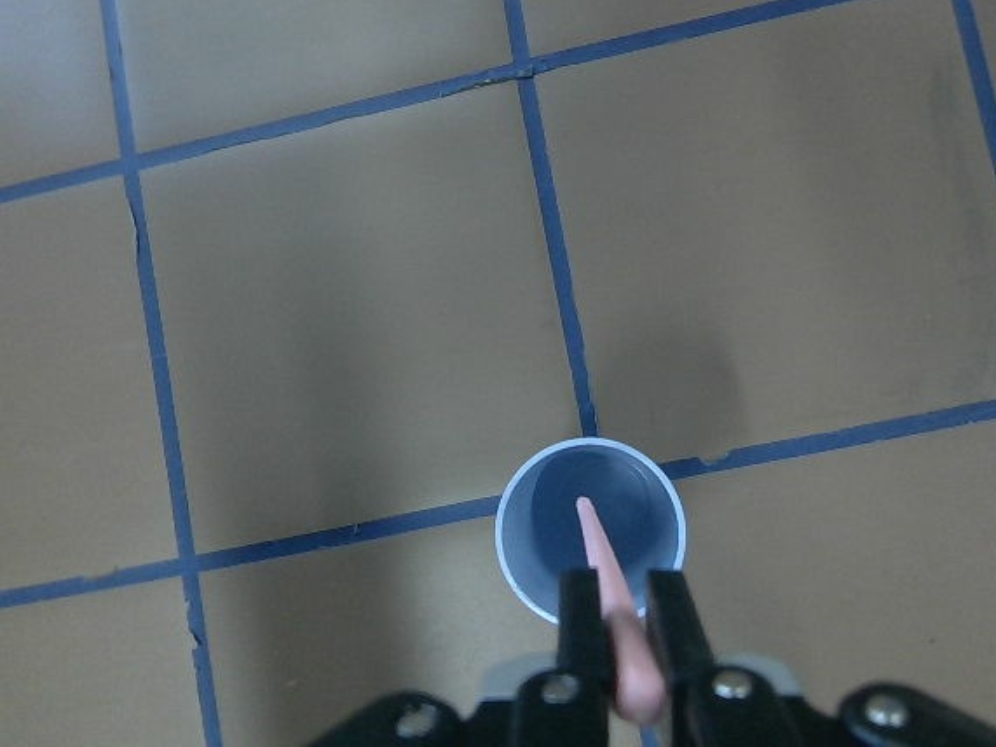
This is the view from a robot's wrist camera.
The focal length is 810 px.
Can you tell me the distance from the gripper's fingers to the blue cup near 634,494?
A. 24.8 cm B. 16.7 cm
A. 24.8 cm
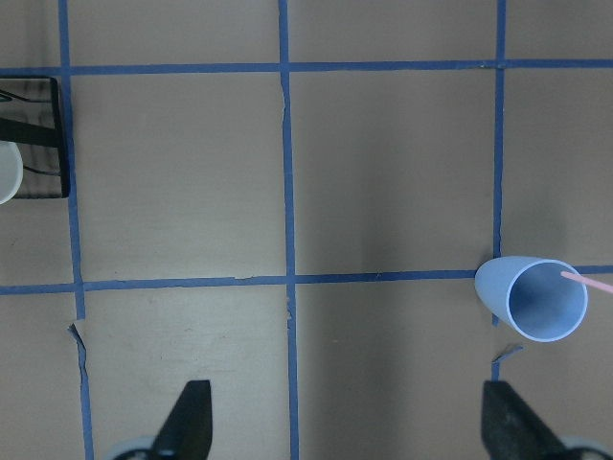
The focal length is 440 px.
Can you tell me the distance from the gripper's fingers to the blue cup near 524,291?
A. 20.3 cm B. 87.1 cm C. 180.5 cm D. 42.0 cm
D. 42.0 cm
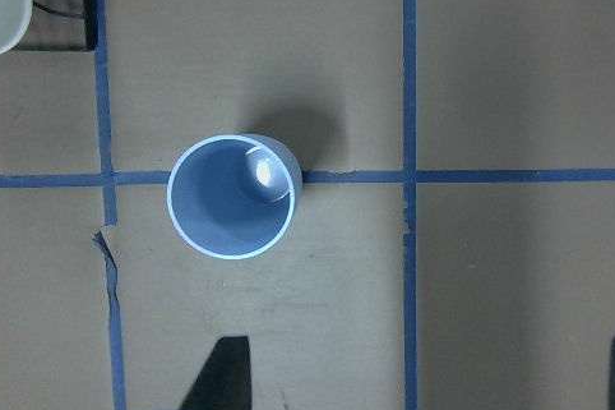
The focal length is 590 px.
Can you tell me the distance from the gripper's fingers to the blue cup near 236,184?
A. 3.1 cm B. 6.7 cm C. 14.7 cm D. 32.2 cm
D. 32.2 cm
